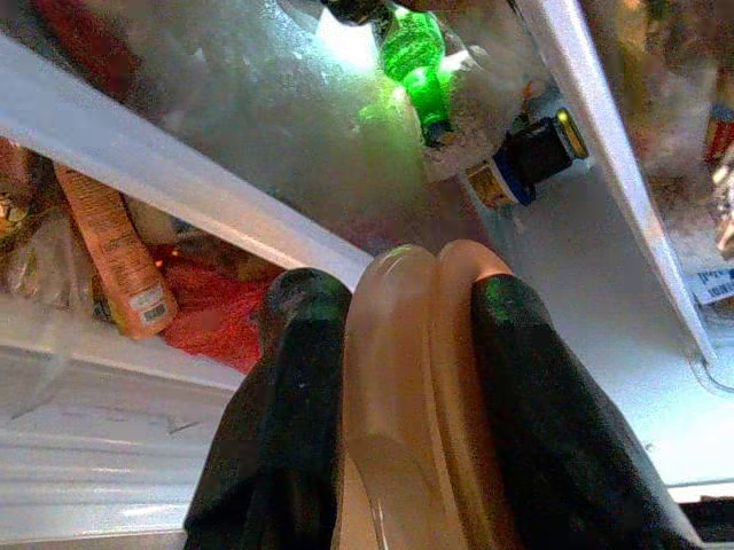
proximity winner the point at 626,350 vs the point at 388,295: The point at 388,295
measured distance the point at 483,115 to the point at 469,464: 18 in
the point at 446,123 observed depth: 17 in
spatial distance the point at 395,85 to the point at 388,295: 17 in
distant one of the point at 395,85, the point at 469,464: The point at 395,85
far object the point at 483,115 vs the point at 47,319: The point at 483,115
